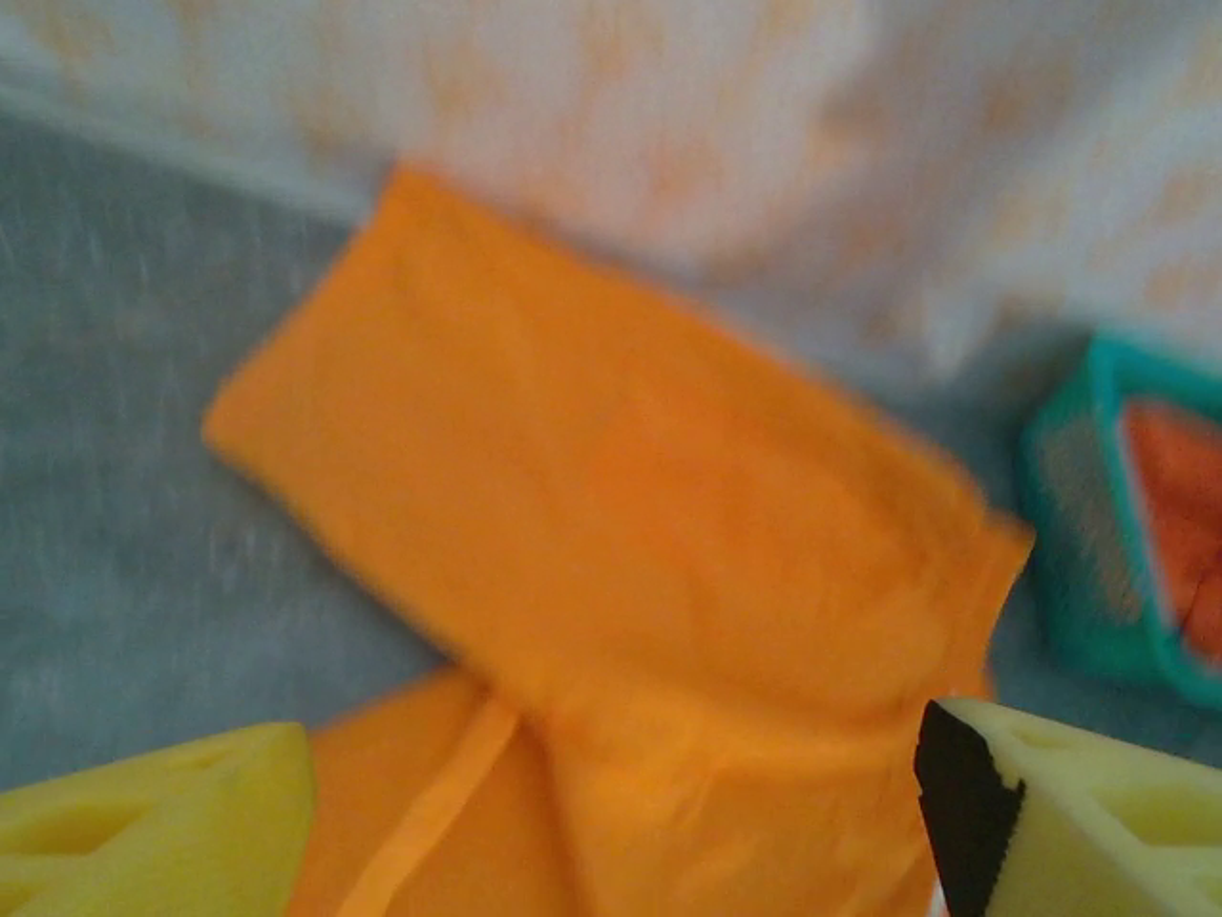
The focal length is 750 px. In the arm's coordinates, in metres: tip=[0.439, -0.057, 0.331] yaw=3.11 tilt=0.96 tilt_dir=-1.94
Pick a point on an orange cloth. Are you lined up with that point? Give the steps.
Orange cloth: at (718, 581)
Where the gripper would land if it went straight down: (345, 792)
Gap right in the picture ≈ 0.199 m
Gap up in the picture ≈ 0.116 m
Picture right, in the arm's axes = (cos(yaw), sin(yaw)) = (cos(3.11), sin(3.11)) = (-1.000, 0.032)
Picture up, in the arm's axes = (-sin(yaw), cos(yaw)) = (-0.032, -1.000)
Move = gap right * picture right + gap up * picture up = 0.199 * (-1.000, 0.032) + 0.116 * (-0.032, -1.000) = (-0.203, -0.110) m
Target = tip + move = (0.439, -0.057) + (-0.203, -0.110) = (0.236, -0.167) m
Length of the move = sqrt((-0.203)^2 + (-0.110)^2) = 0.231 m
Lined up (within 0.02 m)? 0.231 >= 0.02, so no
